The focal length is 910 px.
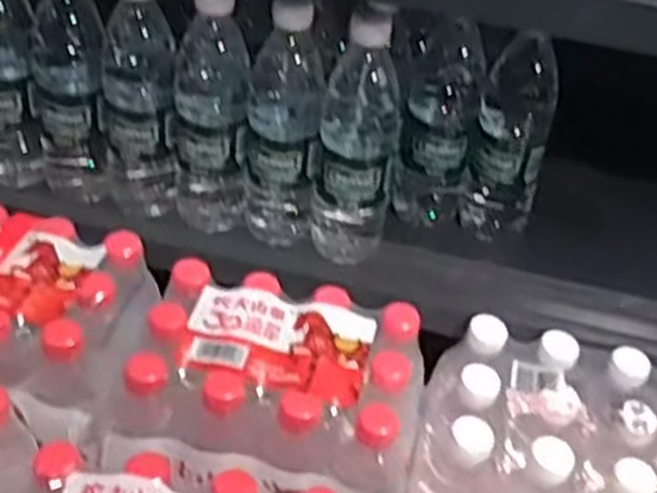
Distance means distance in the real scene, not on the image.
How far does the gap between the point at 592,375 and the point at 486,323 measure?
101 millimetres

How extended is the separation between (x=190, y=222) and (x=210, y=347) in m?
0.179

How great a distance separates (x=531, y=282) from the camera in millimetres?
823

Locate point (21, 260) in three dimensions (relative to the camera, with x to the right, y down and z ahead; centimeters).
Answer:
(-25.6, 1.2, 76.7)

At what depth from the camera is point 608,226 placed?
2.712ft

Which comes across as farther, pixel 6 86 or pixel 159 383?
pixel 6 86

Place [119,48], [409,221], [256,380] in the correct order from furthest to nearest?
1. [409,221]
2. [119,48]
3. [256,380]

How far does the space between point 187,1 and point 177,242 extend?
0.794ft

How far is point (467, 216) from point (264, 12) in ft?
0.950

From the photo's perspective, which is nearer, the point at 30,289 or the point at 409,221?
the point at 30,289

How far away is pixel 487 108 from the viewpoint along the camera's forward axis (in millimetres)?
798

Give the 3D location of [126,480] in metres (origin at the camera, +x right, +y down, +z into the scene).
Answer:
(-0.137, 0.159, 0.625)

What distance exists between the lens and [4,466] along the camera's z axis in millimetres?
690

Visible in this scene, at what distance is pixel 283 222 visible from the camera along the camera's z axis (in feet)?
2.775

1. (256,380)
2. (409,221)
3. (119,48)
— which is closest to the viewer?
(256,380)

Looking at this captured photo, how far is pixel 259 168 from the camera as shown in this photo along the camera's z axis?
0.795 metres

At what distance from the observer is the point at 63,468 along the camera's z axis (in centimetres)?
62.9

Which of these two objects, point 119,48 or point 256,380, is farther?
point 119,48

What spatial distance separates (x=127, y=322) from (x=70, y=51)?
0.239 metres

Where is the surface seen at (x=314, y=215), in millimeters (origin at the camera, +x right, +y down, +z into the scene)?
(-13, -28, 840)

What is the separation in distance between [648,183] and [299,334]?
51.5 centimetres

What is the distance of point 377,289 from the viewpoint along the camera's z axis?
0.828 metres

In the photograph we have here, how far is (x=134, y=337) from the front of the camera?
81.3cm
